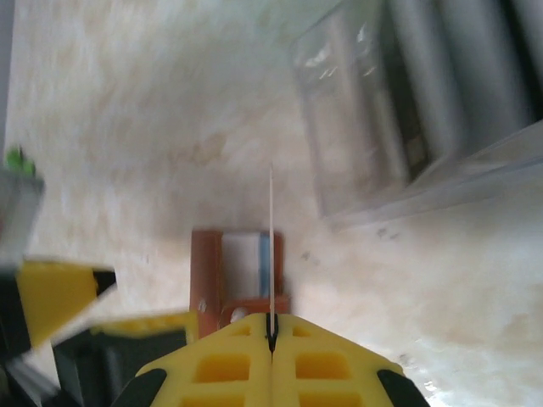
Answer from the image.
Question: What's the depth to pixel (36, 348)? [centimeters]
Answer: ~20.2 centimeters.

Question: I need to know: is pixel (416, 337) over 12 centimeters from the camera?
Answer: Yes.

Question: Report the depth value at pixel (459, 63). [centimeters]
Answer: ~11.8 centimeters.

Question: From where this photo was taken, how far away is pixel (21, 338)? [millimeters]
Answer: ~193 millimeters.

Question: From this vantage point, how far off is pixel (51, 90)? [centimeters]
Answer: ~48.0 centimeters.

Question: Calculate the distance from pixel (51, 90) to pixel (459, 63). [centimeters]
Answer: ~54.4 centimeters.

